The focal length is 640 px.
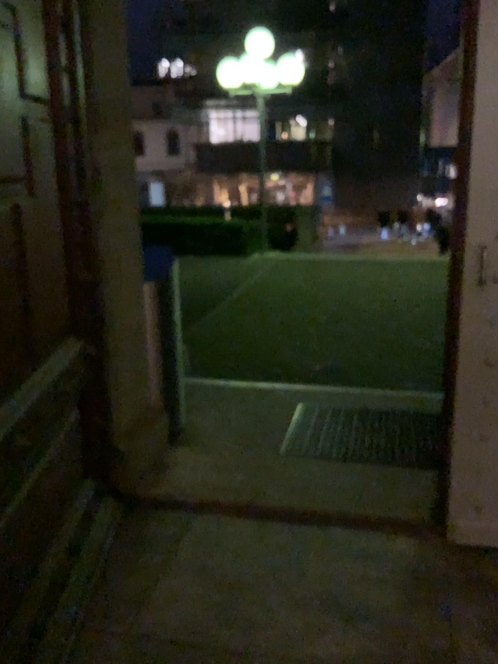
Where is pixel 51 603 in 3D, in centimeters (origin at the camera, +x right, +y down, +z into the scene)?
(-61, 84, 202)

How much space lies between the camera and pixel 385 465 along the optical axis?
3138 millimetres

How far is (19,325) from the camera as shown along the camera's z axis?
1.79m

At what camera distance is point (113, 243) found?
2716mm

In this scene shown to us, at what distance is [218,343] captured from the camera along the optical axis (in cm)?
489

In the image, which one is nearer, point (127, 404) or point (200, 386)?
point (127, 404)

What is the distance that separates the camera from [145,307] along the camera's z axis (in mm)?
3174

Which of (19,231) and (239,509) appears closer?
(19,231)

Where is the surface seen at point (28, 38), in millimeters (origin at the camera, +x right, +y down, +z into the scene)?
(-655, -871, 1864)

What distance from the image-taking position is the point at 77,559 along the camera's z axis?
2.32 m

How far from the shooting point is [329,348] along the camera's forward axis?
4.56 meters

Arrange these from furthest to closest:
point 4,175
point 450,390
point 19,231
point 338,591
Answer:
point 450,390, point 338,591, point 19,231, point 4,175

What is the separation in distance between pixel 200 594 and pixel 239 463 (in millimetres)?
1002

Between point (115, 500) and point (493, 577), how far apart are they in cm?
157

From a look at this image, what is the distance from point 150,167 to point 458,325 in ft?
5.29

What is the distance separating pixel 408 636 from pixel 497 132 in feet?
5.58

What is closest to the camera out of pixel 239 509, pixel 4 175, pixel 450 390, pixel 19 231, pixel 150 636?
pixel 4 175

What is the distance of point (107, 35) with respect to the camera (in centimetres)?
254

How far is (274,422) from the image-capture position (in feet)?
12.3

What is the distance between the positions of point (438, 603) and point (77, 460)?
1.39 m

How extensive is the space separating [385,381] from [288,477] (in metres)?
1.45

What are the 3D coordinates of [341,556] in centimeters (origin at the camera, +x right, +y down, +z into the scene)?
(36, 87, 248)
